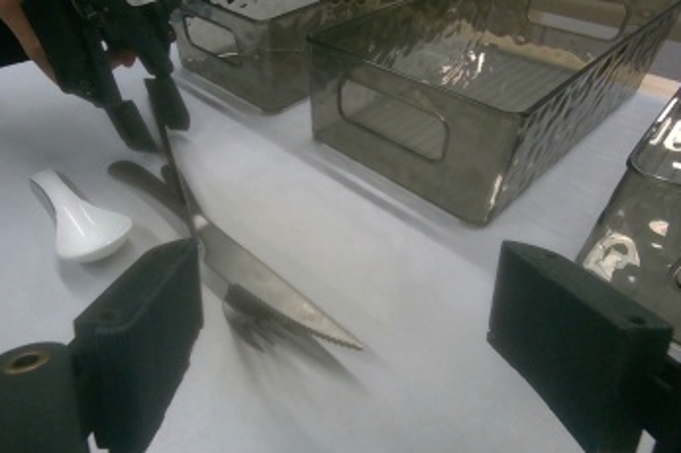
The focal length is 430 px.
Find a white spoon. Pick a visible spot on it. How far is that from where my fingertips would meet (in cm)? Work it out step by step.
Where the fingertips would meet: at (341, 260), depth ≈ 11.2 cm
White spoon: at (93, 230), depth ≈ 24.9 cm
Ahead = object depth − fingertip depth = 24.9 − 11.2 = 13.7 cm
Right of the fingertips ≈ -13.4 cm
Down from the fingertips ≈ -0.9 cm
Straight-line distance = √(ahead² + right² + down²) = √(13.7² + (-13.4)² + (-0.9)²) = 19.2 cm
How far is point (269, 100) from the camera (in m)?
0.354
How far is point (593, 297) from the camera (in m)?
0.075
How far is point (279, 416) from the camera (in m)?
0.182
